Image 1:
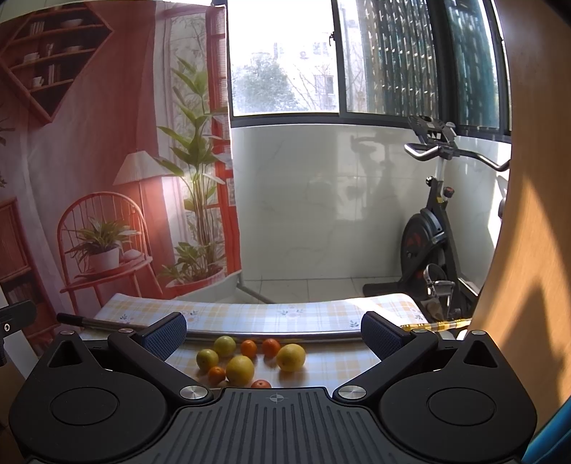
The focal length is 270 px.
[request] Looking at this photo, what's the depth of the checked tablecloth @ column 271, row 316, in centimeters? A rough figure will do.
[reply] 68 centimeters
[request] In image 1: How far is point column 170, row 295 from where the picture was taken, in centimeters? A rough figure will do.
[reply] 123 centimeters
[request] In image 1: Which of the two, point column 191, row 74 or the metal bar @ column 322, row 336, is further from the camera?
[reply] point column 191, row 74
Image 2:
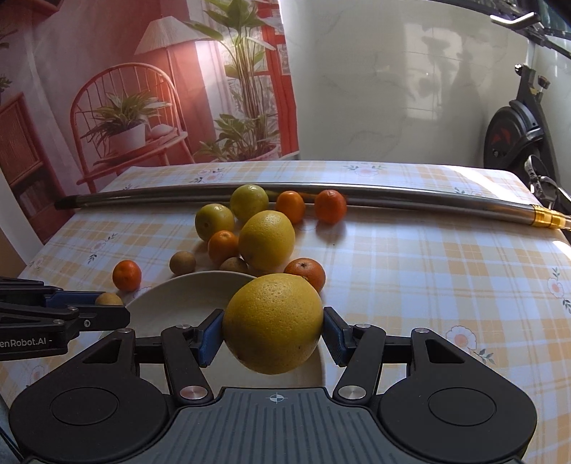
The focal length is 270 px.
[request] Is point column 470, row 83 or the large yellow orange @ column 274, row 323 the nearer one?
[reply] the large yellow orange @ column 274, row 323
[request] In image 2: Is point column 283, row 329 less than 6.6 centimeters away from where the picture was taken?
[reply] no
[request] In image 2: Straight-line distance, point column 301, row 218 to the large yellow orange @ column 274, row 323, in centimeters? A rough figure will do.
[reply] 23 centimeters
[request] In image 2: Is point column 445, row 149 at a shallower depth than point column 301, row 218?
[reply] no
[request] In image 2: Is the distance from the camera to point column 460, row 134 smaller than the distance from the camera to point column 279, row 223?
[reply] no
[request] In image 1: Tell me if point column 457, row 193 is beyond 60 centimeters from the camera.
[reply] yes
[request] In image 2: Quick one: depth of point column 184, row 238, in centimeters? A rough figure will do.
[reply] 34 centimeters
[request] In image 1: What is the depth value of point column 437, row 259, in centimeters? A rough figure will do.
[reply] 112 centimeters
